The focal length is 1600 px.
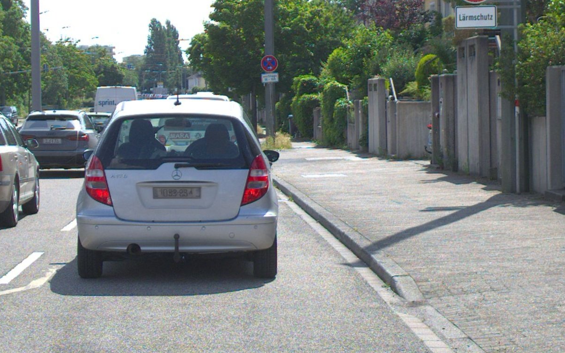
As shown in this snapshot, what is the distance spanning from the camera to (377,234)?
17.5m

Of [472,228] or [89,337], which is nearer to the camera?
[89,337]

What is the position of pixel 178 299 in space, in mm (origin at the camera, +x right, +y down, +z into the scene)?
(-820, 963, 12622)

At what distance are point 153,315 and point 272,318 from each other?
2.87 feet

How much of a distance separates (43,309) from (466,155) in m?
20.7

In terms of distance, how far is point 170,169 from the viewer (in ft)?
43.0

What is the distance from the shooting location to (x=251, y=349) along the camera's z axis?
10.0 meters

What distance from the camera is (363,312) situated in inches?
472

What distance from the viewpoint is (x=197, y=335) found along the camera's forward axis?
10677 millimetres

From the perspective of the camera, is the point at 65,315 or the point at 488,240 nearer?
the point at 65,315

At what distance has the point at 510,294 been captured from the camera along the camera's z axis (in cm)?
1262

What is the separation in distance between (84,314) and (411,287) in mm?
2920

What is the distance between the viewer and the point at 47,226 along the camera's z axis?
65.7 feet

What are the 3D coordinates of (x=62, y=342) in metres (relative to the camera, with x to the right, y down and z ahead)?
(-1.42, 1.06, 10.28)

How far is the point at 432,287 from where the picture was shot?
13115 mm

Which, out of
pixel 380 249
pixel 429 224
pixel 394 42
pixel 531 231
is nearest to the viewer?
pixel 380 249

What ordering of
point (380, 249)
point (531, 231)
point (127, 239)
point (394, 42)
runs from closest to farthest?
1. point (127, 239)
2. point (380, 249)
3. point (531, 231)
4. point (394, 42)

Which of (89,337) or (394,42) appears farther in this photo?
(394,42)

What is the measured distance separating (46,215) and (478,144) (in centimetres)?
1083

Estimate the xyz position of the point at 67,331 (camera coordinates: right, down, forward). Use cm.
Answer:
(-144, 104, 1072)

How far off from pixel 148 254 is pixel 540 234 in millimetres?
5056

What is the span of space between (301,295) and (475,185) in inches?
533

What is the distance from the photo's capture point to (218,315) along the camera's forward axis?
11558 mm
